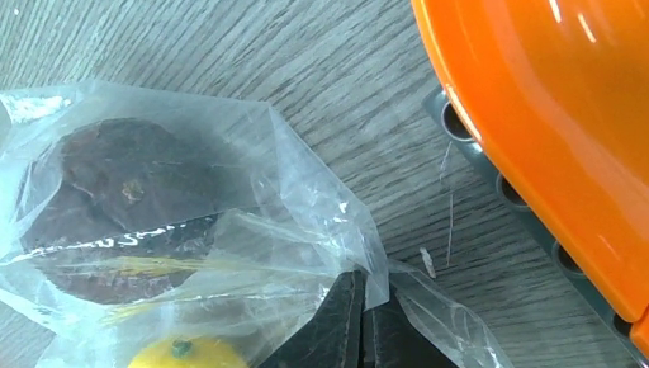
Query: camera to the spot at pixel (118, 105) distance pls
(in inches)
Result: 7.0 in.
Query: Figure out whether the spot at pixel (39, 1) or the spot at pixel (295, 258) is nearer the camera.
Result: The spot at pixel (295, 258).
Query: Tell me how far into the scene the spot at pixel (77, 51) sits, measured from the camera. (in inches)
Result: 7.4 in.
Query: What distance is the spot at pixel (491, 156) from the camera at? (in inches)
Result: 3.1 in.
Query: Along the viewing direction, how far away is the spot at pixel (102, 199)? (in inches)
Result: 6.5 in.
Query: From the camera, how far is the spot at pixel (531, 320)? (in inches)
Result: 4.8 in.
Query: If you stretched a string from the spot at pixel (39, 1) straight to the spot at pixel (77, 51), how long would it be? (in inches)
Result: 0.8 in.
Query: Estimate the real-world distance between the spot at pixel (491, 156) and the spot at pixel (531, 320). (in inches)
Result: 2.4 in.
